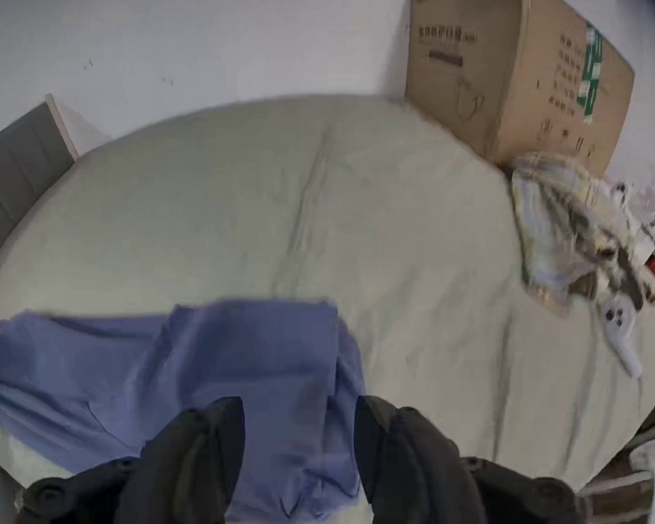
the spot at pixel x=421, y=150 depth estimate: 51 cm
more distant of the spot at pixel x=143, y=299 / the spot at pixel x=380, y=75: the spot at pixel x=380, y=75
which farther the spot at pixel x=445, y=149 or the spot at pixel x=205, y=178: the spot at pixel x=445, y=149
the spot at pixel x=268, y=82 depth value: 83 cm
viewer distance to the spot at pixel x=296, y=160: 45 cm
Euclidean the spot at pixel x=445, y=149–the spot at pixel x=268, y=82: 71 cm
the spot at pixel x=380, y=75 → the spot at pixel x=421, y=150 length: 61 cm
